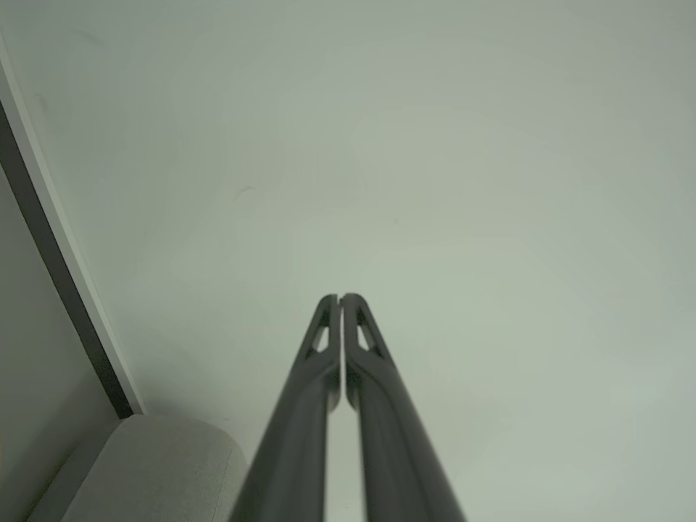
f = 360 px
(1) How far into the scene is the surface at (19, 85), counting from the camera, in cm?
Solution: Estimated at 46.9cm.
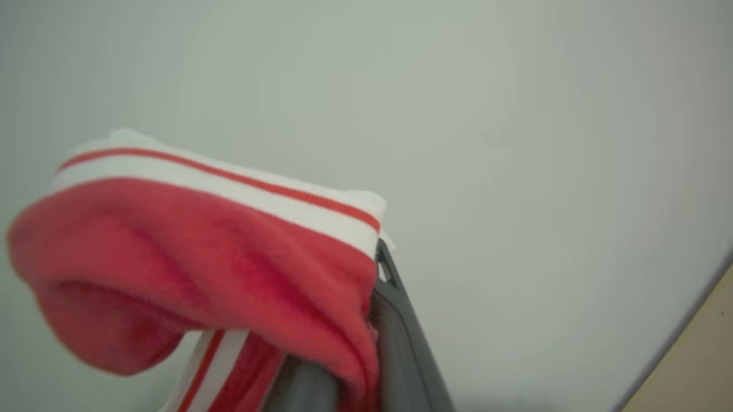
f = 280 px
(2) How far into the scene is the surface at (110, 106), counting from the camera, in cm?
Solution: Estimated at 33.1cm.
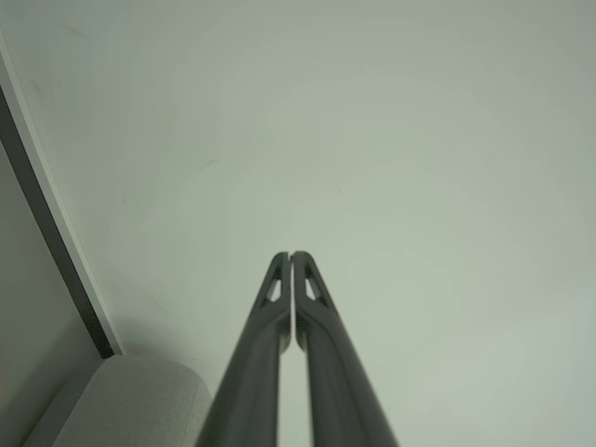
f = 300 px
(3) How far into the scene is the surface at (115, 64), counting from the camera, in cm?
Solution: Estimated at 47.5cm.
